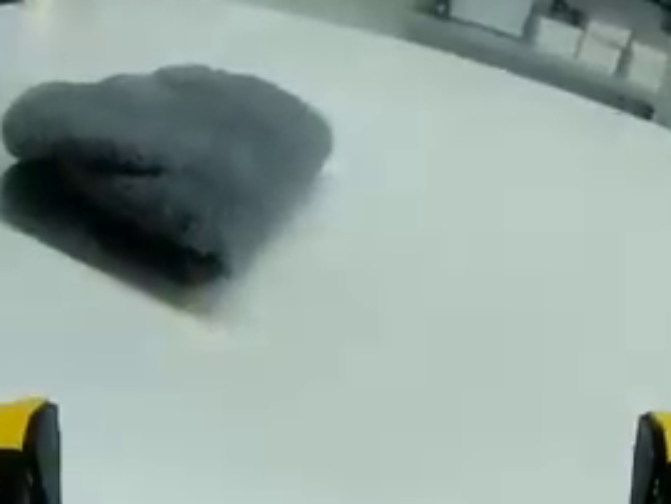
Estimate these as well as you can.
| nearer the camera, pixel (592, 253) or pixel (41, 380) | pixel (41, 380) |
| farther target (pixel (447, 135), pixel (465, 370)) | pixel (447, 135) |
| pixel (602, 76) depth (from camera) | 2174 millimeters |
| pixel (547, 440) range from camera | 233 millimeters |
